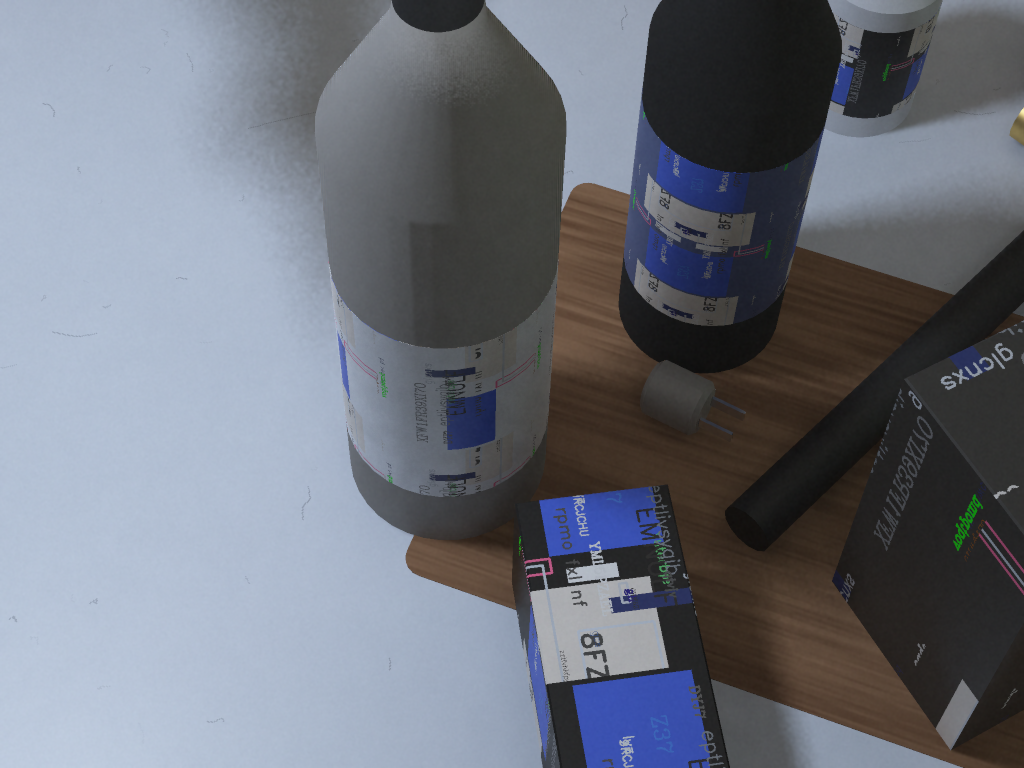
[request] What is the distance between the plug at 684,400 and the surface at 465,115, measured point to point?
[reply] Approximately 26.1cm
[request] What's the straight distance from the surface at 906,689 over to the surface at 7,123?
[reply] Approximately 51.6cm
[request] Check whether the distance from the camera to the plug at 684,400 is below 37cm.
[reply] No
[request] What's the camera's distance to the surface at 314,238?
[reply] Approximately 93.7cm
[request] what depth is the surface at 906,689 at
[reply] Approximately 81.7cm
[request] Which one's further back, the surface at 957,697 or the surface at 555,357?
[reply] The surface at 555,357
